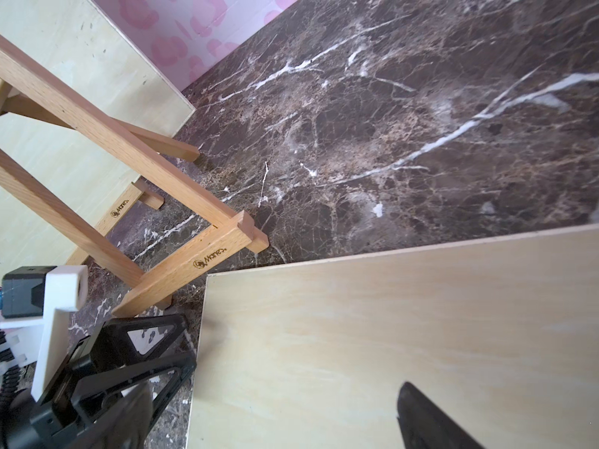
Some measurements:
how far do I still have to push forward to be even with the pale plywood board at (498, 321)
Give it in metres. 0.042 m more.
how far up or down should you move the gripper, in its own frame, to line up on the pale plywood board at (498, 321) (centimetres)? Move 2.1 cm down.
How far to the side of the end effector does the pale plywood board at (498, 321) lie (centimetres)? It's 12.6 cm to the right.
